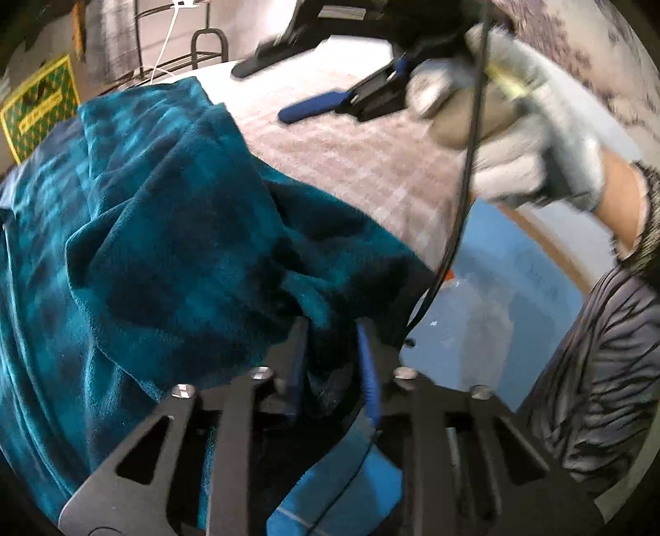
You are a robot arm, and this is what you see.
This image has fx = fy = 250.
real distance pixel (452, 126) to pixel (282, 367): 14 cm.
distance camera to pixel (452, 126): 11 cm.
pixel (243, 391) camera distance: 7 cm.
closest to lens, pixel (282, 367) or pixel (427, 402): Pixel (427, 402).
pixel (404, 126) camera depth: 33 cm.
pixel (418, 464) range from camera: 4 cm.
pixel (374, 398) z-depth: 7 cm.
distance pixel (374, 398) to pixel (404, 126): 37 cm.
